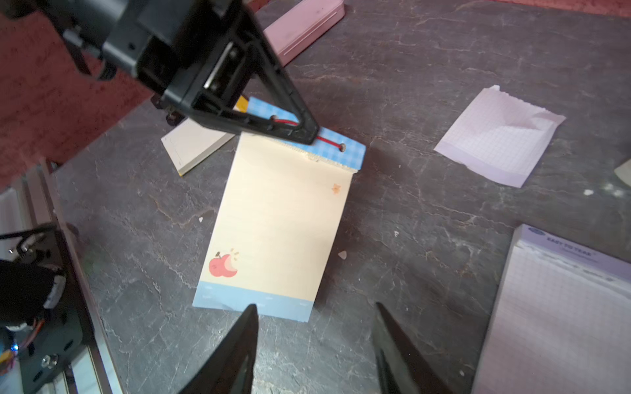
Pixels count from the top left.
| the lilac grid page at pixel (500,134) along-axis offset from the fingertips | 19.1 cm |
| sideways and up-down gripper shift to the lilac grid page at pixel (500,134) | 21.3 cm right and 3.1 cm up |
